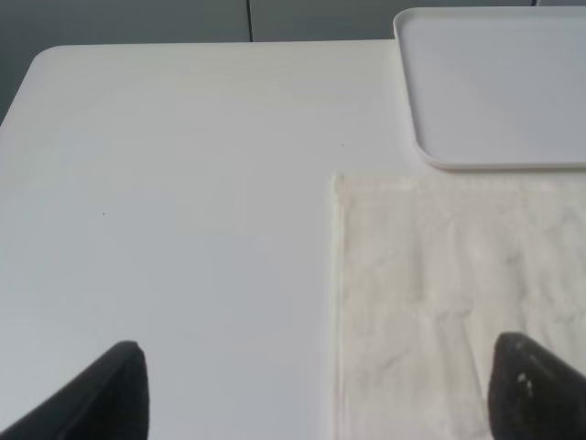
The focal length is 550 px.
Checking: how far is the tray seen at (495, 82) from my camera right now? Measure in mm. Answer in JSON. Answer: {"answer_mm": 600}
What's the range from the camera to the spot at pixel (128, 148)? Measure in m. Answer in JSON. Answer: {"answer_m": 0.520}
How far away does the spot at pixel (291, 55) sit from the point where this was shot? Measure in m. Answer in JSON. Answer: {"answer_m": 0.625}
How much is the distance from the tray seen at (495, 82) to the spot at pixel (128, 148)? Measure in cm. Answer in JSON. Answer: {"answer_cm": 38.7}
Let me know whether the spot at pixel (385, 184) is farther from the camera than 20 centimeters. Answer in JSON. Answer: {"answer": true}
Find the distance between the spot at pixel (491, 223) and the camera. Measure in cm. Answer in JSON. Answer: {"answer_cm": 47.1}
